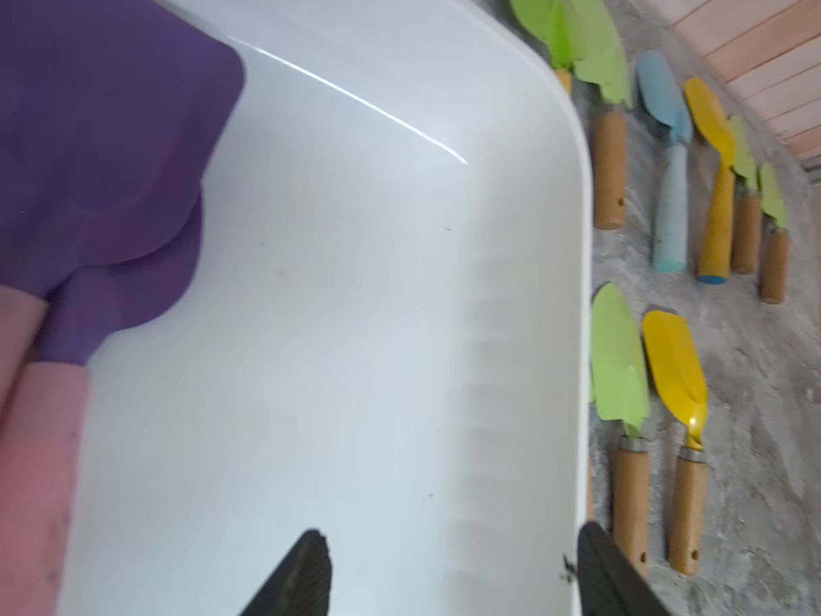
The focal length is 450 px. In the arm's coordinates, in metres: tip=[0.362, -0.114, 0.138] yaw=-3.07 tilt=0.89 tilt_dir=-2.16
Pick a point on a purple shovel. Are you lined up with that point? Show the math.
Purple shovel: pixel (85, 92)
Spot straight below the gripper: (285, 467)
Error right in the picture ≈ -0.078 m
Error up in the picture ≈ 0.121 m
Picture right, in the arm's axes = (cos(yaw), sin(yaw)) = (cos(-3.07), sin(-3.07)) = (-0.997, -0.072)
Picture up, in the arm's axes = (-sin(yaw), cos(yaw)) = (0.072, -0.997)
Move = error right × picture right + error up × picture up = -0.078 × (-0.997, -0.072) + 0.121 × (0.072, -0.997) = (0.086, -0.115) m
Goal = tip + move = (0.362, -0.114) + (0.086, -0.115) = (0.448, -0.229) m
Length of the move = √(0.086² + (-0.115)²) = 0.144 m
Lined up (within 0.02 m)? 0.144 ≥ 0.02, so no
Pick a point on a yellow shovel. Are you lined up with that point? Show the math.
Yellow shovel: pixel (669, 342)
Spot straight below the gripper: (285, 467)
Error right in the picture ≈ 0.292 m
Error up in the picture ≈ 0.059 m
Picture right, in the arm's axes = (cos(yaw), sin(yaw)) = (cos(-3.07), sin(-3.07)) = (-0.997, -0.072)
Picture up, in the arm's axes = (-sin(yaw), cos(yaw)) = (0.072, -0.997)
Move = error right × picture right + error up × picture up = 0.292 × (-0.997, -0.072) + 0.059 × (0.072, -0.997) = (-0.287, -0.080) m
Goal = tip + move = (0.362, -0.114) + (-0.287, -0.080) = (0.075, -0.194) m
Length of the move = √((-0.287)² + (-0.080)²) = 0.298 m
Lined up (within 0.02 m)? 0.298 ≥ 0.02, so no
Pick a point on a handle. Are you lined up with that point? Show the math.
Handle: pixel (4, 587)
Spot straight below the gripper: (285, 467)
Error right in the picture ≈ -0.077 m
Error up in the picture ≈ -0.017 m
Picture right, in the arm's axes = (cos(yaw), sin(yaw)) = (cos(-3.07), sin(-3.07)) = (-0.997, -0.072)
Picture up, in the arm's axes = (-sin(yaw), cos(yaw)) = (0.072, -0.997)
Move = error right × picture right + error up × picture up = -0.077 × (-0.997, -0.072) + (-0.017) × (0.072, -0.997) = (0.076, 0.022) m
Goal = tip + move = (0.362, -0.114) + (0.076, 0.022) = (0.438, -0.092) m
Length of the move = √(0.076² + 0.022²) = 0.079 m
Lined up (within 0.02 m)? 0.079 ≥ 0.02, so no
